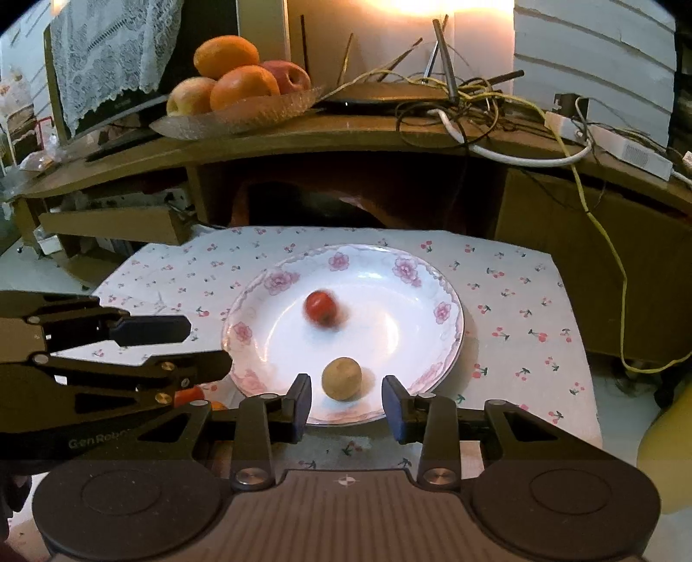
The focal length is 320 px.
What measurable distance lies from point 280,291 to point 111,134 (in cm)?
107.5

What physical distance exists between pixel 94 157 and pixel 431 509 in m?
0.893

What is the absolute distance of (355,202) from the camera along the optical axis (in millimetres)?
387

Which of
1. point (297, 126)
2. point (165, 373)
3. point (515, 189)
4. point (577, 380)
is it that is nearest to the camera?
point (165, 373)

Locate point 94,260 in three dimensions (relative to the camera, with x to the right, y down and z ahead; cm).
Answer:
(-71.5, -12.3, 68.1)

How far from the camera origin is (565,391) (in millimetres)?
194

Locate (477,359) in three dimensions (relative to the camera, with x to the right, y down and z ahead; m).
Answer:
(0.098, 0.043, 0.229)

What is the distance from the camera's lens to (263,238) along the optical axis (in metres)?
0.388

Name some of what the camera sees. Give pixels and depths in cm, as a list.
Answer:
- tan round fruit [341,378]: 19.9 cm
- blurred red tomato [321,307]: 25.2 cm
- floral-rimmed white plate [450,302]: 23.4 cm

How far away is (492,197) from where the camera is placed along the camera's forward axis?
0.332 m

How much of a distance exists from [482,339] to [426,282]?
0.218 feet

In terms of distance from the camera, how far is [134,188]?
446mm

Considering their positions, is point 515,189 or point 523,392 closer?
point 523,392

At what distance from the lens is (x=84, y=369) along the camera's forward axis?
9.1 cm

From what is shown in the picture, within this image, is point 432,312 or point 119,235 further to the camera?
point 119,235

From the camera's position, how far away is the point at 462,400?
0.206m

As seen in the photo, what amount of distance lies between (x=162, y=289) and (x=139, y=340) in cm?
20.2

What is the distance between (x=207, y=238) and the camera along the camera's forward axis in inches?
15.88
